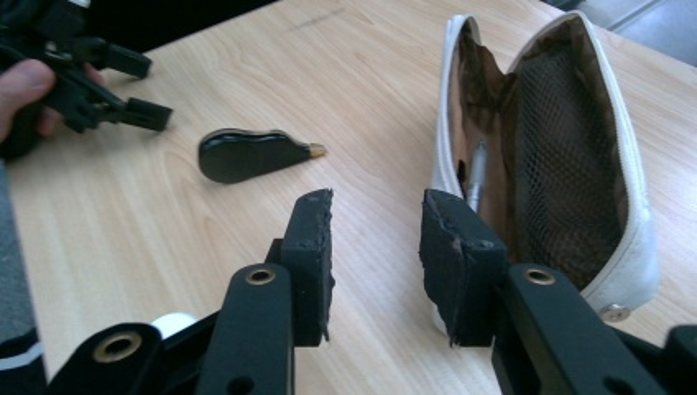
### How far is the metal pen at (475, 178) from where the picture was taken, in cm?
~28.2 cm

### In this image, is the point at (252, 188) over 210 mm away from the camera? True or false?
true

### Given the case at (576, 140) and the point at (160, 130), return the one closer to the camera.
the case at (576, 140)

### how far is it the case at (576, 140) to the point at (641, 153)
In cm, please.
~14.8 cm

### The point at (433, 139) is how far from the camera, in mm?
~317 mm

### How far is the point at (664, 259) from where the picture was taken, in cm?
~24.3 cm

